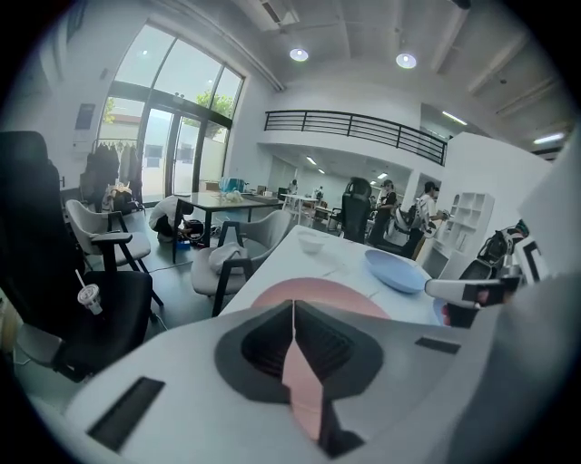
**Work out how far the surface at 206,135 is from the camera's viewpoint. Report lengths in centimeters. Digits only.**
299.6

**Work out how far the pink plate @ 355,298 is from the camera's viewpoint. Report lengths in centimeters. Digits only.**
24.5

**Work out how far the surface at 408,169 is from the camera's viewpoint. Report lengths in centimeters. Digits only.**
306.0

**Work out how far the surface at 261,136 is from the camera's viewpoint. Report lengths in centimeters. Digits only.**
444.4

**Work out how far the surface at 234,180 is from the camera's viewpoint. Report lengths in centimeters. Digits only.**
317.8

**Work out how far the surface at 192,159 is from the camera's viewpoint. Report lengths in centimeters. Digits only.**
296.8

